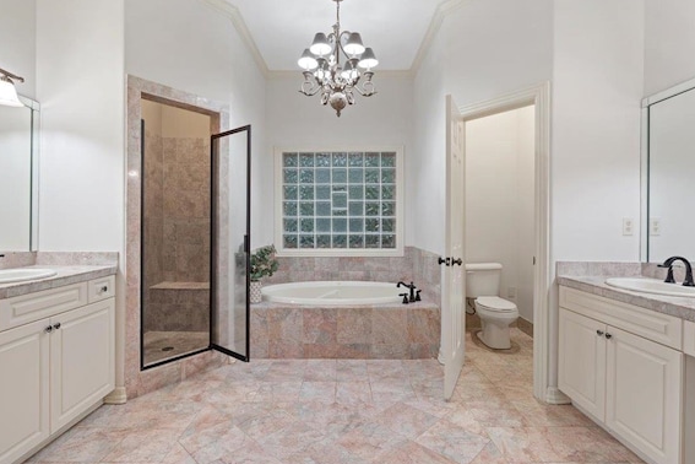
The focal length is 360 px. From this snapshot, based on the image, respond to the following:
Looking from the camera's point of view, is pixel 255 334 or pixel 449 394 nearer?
pixel 449 394

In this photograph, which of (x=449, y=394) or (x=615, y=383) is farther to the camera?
(x=449, y=394)

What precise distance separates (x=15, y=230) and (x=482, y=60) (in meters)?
3.40

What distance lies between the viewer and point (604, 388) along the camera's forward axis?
195cm

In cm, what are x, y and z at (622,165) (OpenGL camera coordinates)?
(180, 44, -235)

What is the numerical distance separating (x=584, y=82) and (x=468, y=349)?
239 centimetres

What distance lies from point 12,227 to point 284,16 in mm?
2573

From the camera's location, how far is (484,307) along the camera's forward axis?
3.34 meters

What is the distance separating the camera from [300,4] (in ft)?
9.48

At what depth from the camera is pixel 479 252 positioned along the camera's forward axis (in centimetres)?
410

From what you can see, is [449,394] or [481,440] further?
[449,394]

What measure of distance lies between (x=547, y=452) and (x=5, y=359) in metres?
2.65

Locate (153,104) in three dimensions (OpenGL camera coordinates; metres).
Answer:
(-2.21, 1.45, -3.99)

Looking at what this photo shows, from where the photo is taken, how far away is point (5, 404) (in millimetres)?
1582

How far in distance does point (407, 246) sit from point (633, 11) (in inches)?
110

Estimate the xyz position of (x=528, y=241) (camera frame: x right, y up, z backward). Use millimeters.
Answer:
(1949, -93, -3859)

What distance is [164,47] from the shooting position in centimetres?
254

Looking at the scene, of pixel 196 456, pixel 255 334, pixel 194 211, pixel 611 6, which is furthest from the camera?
pixel 194 211

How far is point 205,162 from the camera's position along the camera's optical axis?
3.98m

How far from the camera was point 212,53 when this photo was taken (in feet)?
9.42

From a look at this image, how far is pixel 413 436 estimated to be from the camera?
6.60ft

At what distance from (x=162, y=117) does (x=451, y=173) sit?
11.1 feet

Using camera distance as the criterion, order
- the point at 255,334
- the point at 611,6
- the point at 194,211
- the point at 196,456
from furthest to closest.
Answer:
the point at 194,211, the point at 255,334, the point at 611,6, the point at 196,456
